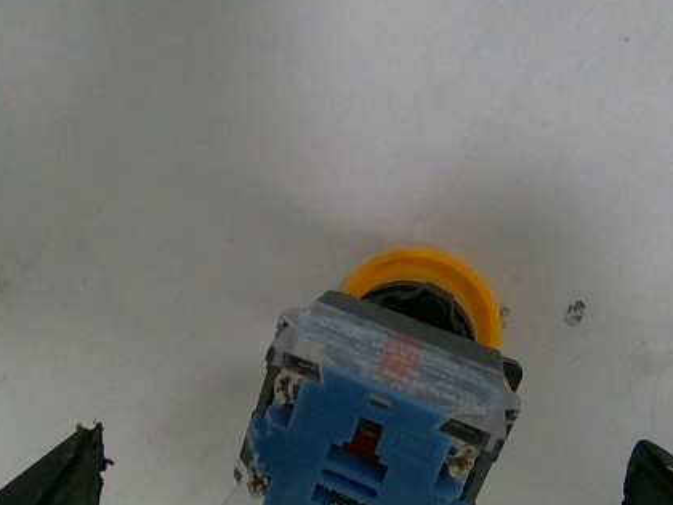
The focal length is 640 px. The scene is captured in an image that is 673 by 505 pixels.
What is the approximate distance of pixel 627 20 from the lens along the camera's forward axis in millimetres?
137

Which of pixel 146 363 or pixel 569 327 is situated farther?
pixel 146 363

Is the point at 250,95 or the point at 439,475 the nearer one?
the point at 439,475

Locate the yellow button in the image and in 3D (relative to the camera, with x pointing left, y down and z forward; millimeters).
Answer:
[377,443], at (-6, 26, 86)

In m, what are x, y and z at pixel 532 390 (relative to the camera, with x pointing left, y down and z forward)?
(-0.047, 0.033, 0.155)

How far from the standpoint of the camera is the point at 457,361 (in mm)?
101

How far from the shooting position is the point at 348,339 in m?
0.096

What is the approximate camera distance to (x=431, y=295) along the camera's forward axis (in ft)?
0.448

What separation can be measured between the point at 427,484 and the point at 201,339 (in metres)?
0.103

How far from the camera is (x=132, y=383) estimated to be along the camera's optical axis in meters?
0.181

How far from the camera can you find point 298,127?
0.513 ft

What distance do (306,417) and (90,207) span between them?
0.114 meters

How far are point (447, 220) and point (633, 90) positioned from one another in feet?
0.152

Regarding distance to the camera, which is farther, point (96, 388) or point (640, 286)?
point (96, 388)

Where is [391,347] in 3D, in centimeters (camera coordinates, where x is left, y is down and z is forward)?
(-0.8, 1.5, 9.9)

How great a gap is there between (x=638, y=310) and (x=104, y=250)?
0.136 meters

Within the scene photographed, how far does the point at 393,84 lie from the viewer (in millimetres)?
150

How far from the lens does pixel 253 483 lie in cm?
9.2
